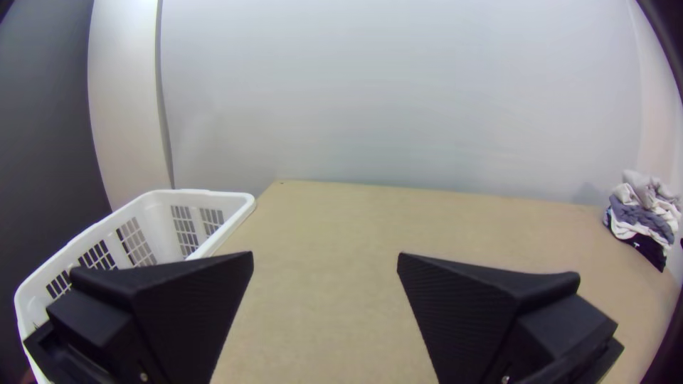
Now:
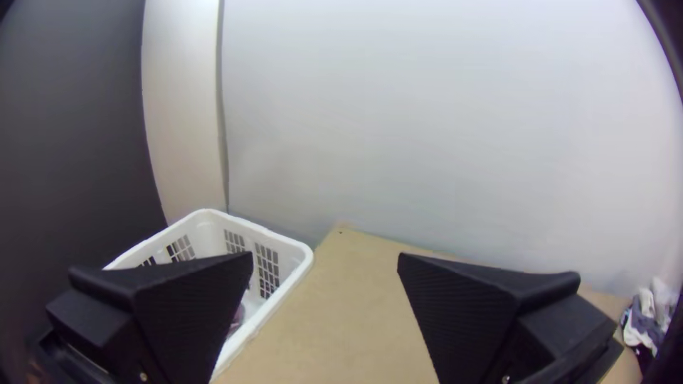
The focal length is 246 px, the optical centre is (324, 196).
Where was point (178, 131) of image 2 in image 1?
[123, 129]
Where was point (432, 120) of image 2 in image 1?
[349, 57]
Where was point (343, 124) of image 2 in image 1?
[269, 78]
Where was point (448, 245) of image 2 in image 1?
[392, 176]
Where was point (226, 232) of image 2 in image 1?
[173, 207]
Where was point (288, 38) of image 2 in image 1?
[217, 17]
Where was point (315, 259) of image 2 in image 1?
[258, 202]
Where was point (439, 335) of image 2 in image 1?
on the gripper
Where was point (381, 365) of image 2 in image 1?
[343, 276]
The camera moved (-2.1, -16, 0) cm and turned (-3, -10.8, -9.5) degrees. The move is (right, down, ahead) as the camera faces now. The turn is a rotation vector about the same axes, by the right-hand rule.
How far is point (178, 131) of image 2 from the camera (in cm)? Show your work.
Match in image 1: (123, 129)
Lens distortion: too large to triangulate
Depth by eye ≈ 78.1 cm
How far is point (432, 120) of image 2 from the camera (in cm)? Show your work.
Match in image 1: (349, 57)
Lens distortion: too large to triangulate
Depth by eye ≈ 44.3 cm
